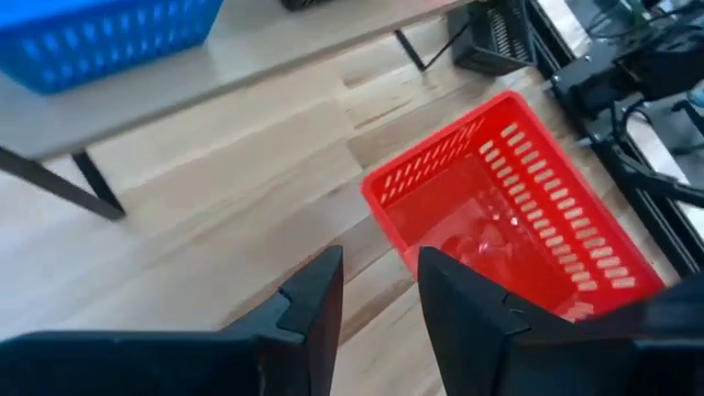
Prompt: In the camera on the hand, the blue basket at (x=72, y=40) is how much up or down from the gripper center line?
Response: up 6.8 centimeters

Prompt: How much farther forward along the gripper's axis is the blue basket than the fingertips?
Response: 5.9 centimeters

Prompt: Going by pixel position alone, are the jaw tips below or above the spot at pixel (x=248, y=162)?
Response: below

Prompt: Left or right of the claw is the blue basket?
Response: left

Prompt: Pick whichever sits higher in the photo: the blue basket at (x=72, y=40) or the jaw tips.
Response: the blue basket at (x=72, y=40)

